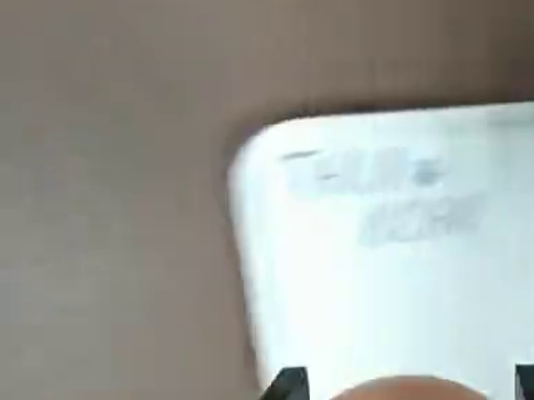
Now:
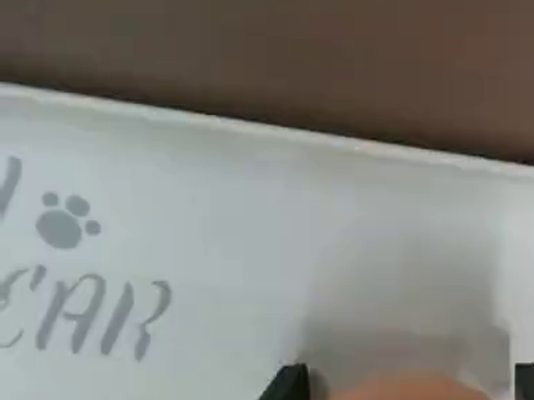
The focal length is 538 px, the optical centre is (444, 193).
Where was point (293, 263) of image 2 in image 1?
out of view
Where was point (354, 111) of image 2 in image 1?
out of view
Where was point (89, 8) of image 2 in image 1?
[422, 59]
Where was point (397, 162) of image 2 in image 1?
out of view
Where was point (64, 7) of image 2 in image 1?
[410, 61]
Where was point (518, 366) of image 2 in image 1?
on the gripper
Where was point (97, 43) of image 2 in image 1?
[429, 76]
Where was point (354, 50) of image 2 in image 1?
out of view
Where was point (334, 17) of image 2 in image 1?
out of view
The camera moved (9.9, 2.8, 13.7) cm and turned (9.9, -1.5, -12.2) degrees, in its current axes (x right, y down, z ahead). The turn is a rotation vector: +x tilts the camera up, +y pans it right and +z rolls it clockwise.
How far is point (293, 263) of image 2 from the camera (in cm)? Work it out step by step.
Match in image 1: out of view, so can't triangulate
Depth ≈ 15.2 cm
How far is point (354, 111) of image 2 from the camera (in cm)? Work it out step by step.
Match in image 1: out of view, so can't triangulate
Depth ≈ 15.0 cm
